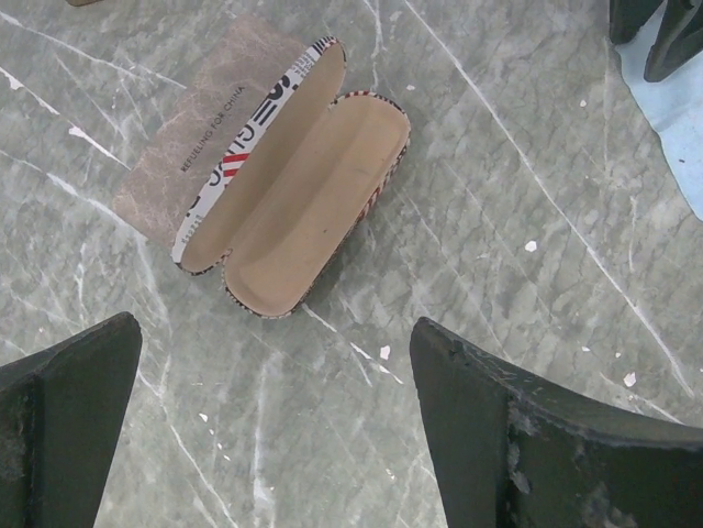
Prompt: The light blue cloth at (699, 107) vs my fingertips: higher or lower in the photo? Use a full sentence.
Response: The light blue cloth at (699, 107) is higher in the photo.

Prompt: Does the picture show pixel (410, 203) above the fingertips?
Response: Yep.

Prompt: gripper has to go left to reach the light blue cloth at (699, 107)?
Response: Nope

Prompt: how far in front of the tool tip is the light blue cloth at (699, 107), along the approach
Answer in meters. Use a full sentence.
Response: The remaining forward travel before the fingers are even with the light blue cloth at (699, 107) is 0.177 m.

